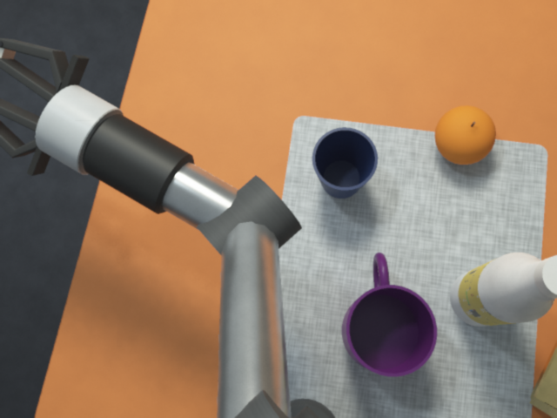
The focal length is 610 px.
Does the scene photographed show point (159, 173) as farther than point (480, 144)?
No

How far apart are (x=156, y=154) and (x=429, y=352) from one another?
0.998 ft

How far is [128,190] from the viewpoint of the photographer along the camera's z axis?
1.627 ft

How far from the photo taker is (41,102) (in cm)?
153.5

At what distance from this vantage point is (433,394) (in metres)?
0.641

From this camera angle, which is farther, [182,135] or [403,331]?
[182,135]

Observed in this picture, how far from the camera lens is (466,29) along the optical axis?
72.8 centimetres

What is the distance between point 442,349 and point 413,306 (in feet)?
0.215

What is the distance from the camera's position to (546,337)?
2.126 ft

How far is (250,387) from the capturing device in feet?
1.186

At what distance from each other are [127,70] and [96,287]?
97.6 centimetres

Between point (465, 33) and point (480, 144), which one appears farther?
point (465, 33)

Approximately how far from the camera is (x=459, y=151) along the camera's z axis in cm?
64.6

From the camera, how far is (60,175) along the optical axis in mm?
1490

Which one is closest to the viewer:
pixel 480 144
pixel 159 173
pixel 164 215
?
pixel 159 173

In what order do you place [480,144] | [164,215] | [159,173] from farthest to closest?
[164,215] > [480,144] > [159,173]

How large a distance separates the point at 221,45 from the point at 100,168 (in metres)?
0.306

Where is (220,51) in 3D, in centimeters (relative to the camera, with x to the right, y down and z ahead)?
(-7.0, -19.0, 73.9)

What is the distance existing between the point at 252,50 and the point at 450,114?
0.812 ft

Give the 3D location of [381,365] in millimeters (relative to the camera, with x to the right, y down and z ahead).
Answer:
(109, 165, 646)

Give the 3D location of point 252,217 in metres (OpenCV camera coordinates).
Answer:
(-0.020, 0.006, 0.476)

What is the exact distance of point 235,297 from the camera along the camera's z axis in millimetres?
419

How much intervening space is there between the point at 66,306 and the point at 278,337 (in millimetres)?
370
